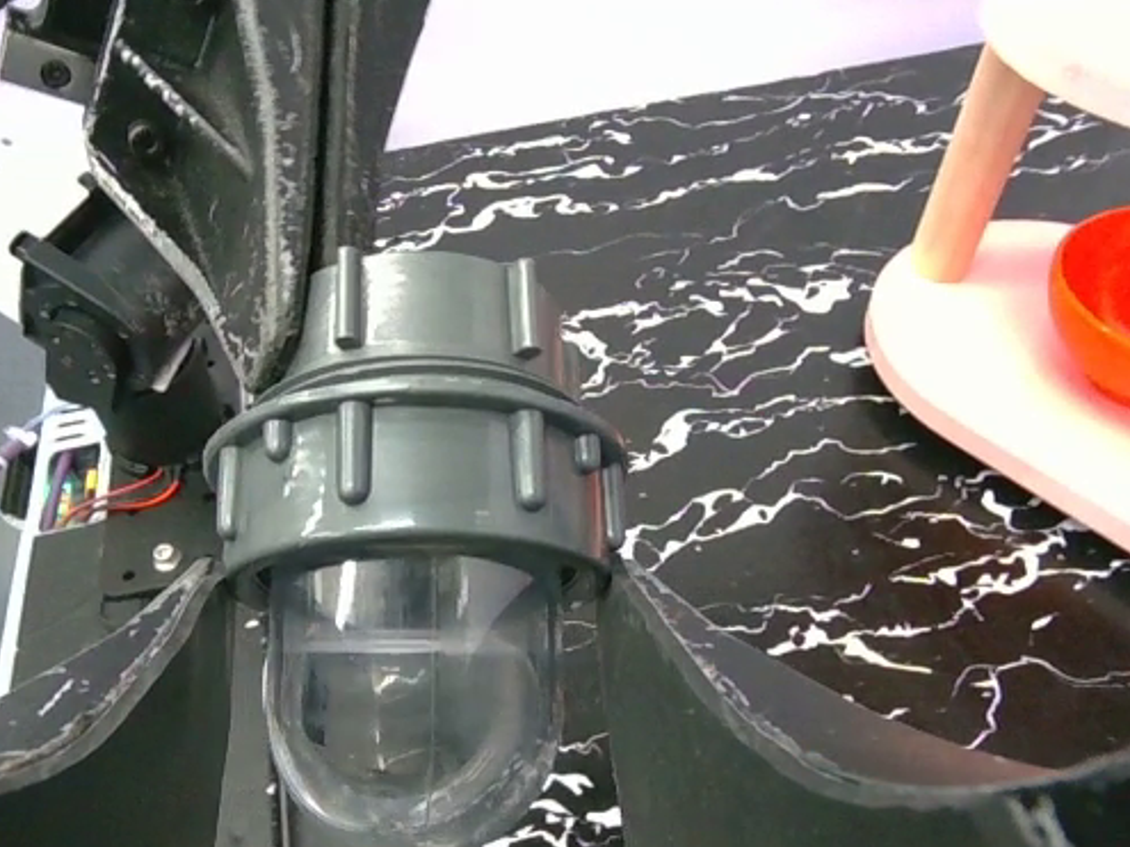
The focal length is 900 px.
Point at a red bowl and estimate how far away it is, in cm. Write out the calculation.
Pixel: (1112, 311)
Opposite edges: (1103, 213), (1103, 396)
Span in the image = 396 − 213 = 183 px
Actual span ≈ 8.5 cm
Distance from the camera = focal length × actual span ÷ span in the image = 900 × 8.5 ÷ 183 = 41.8 cm
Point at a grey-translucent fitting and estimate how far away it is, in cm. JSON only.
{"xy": [405, 699], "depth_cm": 11.8}
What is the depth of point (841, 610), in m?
0.392
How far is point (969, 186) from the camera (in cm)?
43.4
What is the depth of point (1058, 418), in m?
0.410
